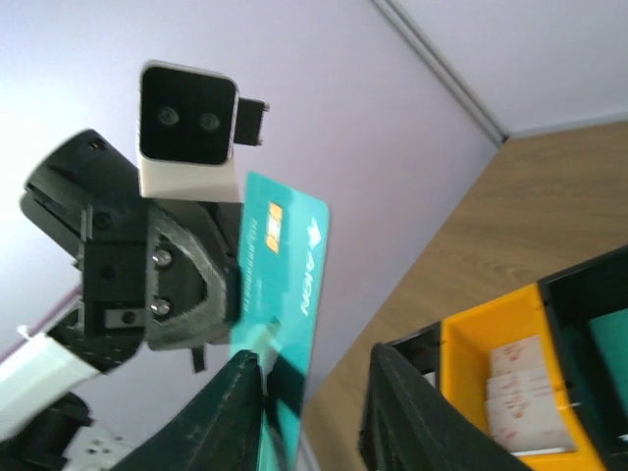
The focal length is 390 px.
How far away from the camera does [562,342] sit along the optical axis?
34.0cm

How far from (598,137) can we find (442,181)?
286 millimetres

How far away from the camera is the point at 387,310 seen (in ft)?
2.414

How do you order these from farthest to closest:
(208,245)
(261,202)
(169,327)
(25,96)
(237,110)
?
(25,96), (237,110), (169,327), (208,245), (261,202)

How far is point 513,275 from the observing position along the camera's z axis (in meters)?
0.544

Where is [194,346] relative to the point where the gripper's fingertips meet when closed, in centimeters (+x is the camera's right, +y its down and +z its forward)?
(-4.7, 0.9, 5.0)

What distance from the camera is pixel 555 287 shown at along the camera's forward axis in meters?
0.391

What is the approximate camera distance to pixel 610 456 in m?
0.287

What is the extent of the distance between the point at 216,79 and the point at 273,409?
142 mm

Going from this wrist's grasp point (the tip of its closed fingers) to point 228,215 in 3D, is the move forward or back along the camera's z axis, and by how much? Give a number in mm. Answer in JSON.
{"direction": "forward", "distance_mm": 72}

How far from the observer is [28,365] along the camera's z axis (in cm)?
31.8

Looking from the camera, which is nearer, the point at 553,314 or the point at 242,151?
the point at 553,314

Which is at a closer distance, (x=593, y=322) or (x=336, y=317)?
(x=593, y=322)

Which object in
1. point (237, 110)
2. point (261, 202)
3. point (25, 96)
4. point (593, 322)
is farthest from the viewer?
point (25, 96)

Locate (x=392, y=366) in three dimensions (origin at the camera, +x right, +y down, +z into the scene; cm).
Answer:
(1.6, 2.7, 8.0)

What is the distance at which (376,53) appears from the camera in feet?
2.457

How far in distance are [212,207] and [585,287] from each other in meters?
0.384

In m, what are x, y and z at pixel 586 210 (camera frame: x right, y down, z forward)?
(0.368, -0.036, 0.517)

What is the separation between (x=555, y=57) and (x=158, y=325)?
0.695 meters

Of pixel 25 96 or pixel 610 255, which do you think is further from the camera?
pixel 25 96

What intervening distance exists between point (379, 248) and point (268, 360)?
0.720 meters

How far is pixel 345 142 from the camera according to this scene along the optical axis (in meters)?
0.756

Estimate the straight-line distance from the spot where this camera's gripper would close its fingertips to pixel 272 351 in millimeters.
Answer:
13

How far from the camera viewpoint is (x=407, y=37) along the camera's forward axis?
0.752 meters

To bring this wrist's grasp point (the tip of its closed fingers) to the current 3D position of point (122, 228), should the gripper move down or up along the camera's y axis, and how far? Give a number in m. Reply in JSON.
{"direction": "up", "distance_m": 0.037}

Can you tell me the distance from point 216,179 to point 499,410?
1.313 feet

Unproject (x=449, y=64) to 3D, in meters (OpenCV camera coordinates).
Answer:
(0.271, -0.348, 0.768)
